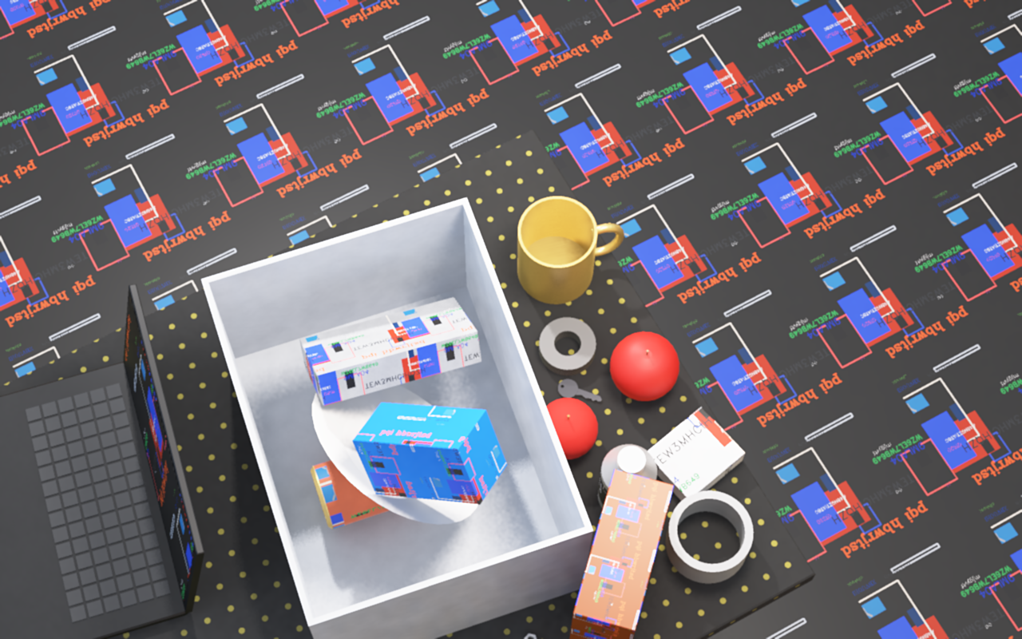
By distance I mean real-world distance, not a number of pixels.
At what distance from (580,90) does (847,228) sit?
1.798 feet

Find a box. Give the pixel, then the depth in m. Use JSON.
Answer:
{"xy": [695, 455], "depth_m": 2.092}

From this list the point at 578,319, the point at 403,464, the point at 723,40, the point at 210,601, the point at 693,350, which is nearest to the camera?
the point at 403,464

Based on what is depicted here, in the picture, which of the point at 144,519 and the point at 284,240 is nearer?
the point at 144,519

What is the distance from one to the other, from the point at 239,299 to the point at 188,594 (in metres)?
0.327

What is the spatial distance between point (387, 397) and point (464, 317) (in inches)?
5.44

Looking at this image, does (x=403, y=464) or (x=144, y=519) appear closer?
(x=403, y=464)

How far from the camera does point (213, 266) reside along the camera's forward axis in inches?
126.71

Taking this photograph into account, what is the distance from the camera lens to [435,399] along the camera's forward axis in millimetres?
2145

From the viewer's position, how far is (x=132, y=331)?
2.026 meters

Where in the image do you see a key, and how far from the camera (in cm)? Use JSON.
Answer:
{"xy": [574, 390], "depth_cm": 215.0}

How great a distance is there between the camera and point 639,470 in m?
1.984

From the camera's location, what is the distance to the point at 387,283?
2.120 metres

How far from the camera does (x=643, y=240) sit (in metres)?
3.243

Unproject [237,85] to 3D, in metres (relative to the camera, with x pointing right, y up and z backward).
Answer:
(-0.502, 0.428, -3.364)

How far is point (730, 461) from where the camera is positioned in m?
2.090

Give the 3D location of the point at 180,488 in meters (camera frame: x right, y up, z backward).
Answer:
(-0.342, -0.175, -1.896)

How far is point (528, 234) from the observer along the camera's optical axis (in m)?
2.189

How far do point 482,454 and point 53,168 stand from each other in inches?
66.38
